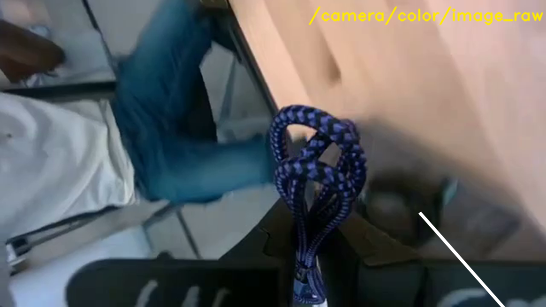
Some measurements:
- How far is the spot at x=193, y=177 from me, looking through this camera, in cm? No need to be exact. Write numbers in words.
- seventy-three centimetres
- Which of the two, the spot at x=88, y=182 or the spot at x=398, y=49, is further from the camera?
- the spot at x=88, y=182
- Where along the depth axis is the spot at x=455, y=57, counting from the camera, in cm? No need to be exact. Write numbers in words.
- twenty-four centimetres
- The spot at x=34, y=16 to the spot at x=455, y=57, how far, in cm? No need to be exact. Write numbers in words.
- three hundred twenty-three centimetres
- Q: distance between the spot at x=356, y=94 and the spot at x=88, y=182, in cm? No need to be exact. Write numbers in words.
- seventy-nine centimetres
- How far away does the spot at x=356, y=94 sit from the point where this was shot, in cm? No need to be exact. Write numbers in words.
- twenty-nine centimetres
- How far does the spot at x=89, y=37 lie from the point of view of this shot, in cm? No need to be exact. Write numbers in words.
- two hundred six centimetres
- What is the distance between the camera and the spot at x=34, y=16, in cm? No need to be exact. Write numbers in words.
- two hundred thirty-four centimetres
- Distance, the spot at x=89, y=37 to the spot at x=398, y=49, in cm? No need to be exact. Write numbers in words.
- two hundred forty-eight centimetres
